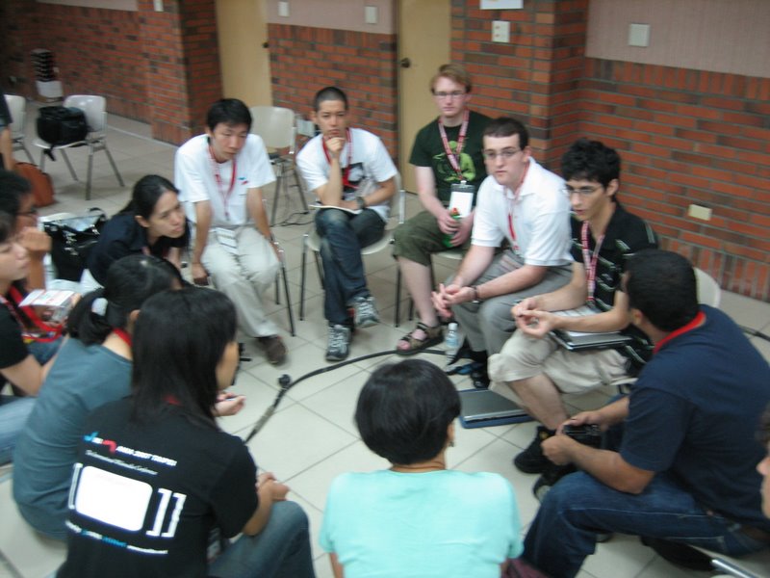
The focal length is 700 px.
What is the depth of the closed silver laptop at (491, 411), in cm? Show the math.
Edges: (460, 423), (532, 418)
True size ≈ 30.1 cm
Apparent size = √((532 − 460)² + (423 − 418)²) = 72 px
Distance = focal length × true size ÷ apparent size = 700 × 30.1 ÷ 72 = 292.6 cm
